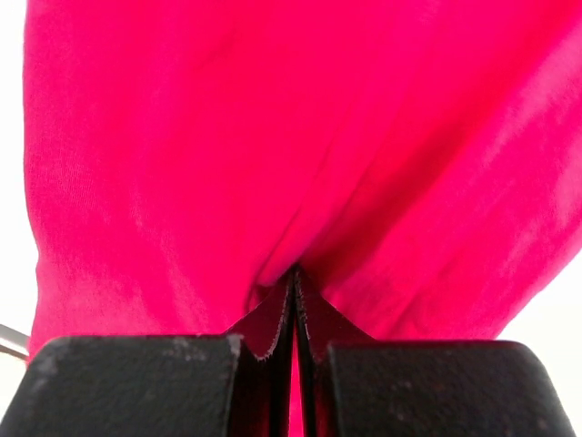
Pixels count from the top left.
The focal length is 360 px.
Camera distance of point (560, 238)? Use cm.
13.1
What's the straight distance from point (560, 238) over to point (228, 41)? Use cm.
13.5
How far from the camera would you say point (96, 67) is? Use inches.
4.4
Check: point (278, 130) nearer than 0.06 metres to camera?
No
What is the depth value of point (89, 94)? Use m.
0.115
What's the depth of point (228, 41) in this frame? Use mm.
108
